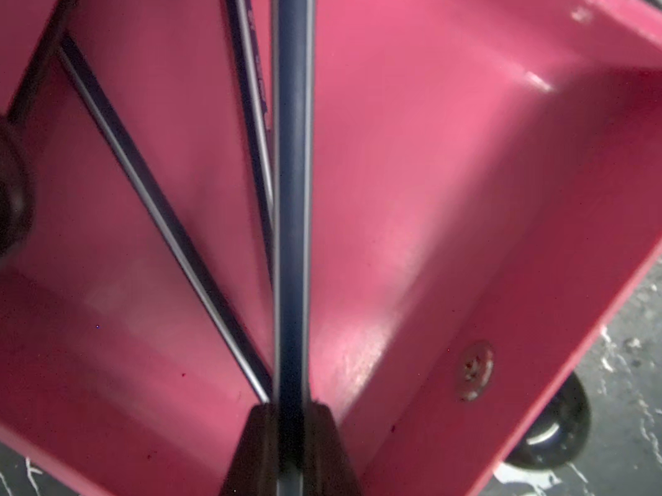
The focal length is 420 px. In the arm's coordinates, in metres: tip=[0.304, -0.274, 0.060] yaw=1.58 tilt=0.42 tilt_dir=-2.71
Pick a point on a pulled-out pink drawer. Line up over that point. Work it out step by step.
Pulled-out pink drawer: pixel (531, 123)
Going straight down, the gripper lands at: (293, 427)
Error right in the picture: about 0.061 m
Error up in the picture: about 0.066 m
Picture right, in the arm's axes = (cos(yaw), sin(yaw)) = (cos(1.58), sin(1.58)) = (-0.009, 1.000)
Picture up, in the arm's axes = (-sin(yaw), cos(yaw)) = (-1.000, -0.009)
Move = error right * picture right + error up * picture up = 0.061 * (-0.009, 1.000) + 0.066 * (-1.000, -0.009) = (-0.067, 0.060) m
Goal = tip + move = (0.304, -0.274) + (-0.067, 0.060) = (0.237, -0.214) m
Length of the move = sqrt((-0.067)^2 + 0.060^2) = 0.090 m
Lined up before moving (within 0.02 m)? 0.090 >= 0.02, so no
